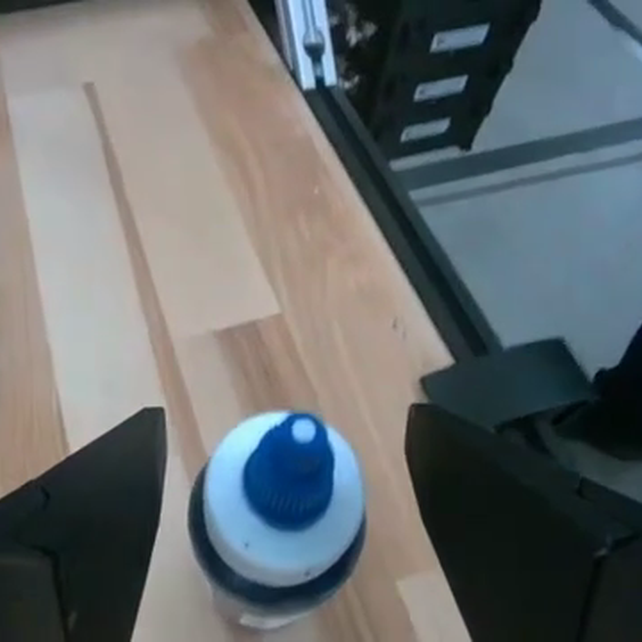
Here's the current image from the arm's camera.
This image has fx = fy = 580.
How far off is the small blue-capped bottle from the hand's fingertips in inches? Roughly is fine. -> Around 1 inch, I'd say.
